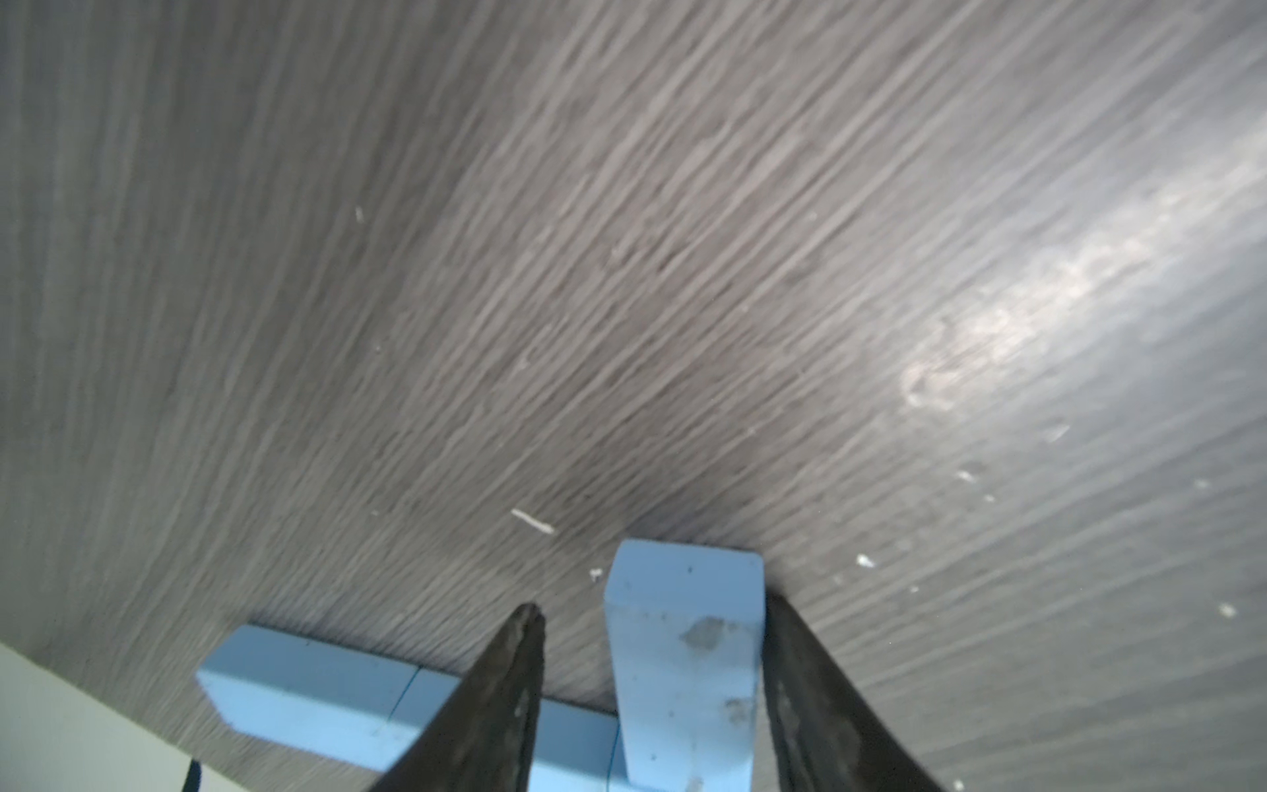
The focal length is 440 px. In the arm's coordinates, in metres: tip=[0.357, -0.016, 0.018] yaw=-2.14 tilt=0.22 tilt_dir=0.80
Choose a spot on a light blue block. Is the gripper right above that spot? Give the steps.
Light blue block: pixel (685, 659)
Going straight down, the gripper lands at: (644, 631)
Gap right in the image ~ 0.010 m
Gap up in the image ~ 0.007 m (as if seen from straight overhead; perspective puts the point's pixel below the landing spot)
Image right, in the arm's axes = (cos(yaw), sin(yaw)) = (cos(-2.14), sin(-2.14)) = (-0.539, -0.842)
Image up, in the arm's axes = (-sin(yaw), cos(yaw)) = (0.842, -0.539)
Move = gap right * image right + gap up * image up = 0.010 * (-0.539, -0.842) + 0.007 * (0.842, -0.539) = (0.001, -0.012) m
Goal = tip + move = (0.357, -0.016) + (0.001, -0.012) = (0.358, -0.028) m
Distance to move = sqrt(0.001**2 + (-0.012)**2) = 0.012 m
Lined up (within 0.02 m)? 0.012 < 0.02, so yes
